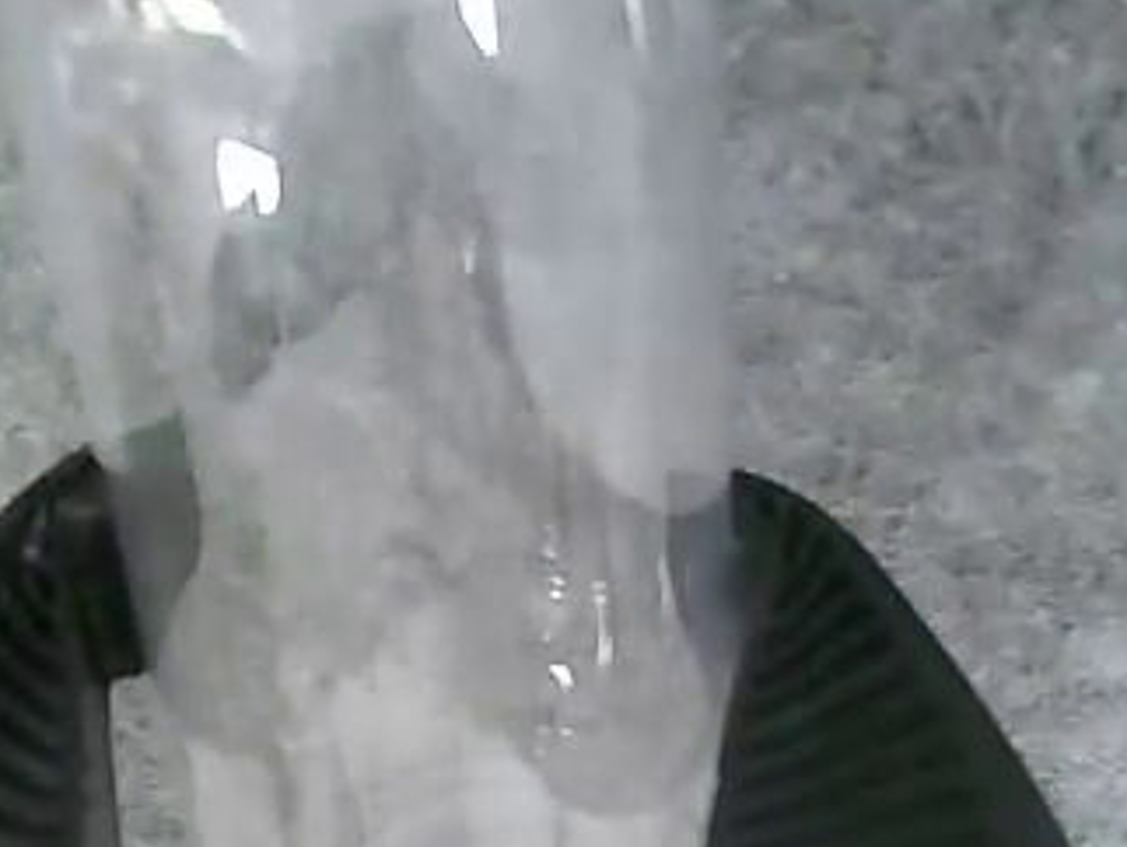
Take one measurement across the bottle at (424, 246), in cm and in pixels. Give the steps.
Actual span ≈ 6.2 cm
Edges: (47, 257), (715, 239)
Span in the image = √((715 − 47)² + (257 − 239)²) = 668 px
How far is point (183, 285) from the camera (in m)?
0.134
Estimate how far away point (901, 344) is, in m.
0.151
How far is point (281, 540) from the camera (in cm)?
13.8
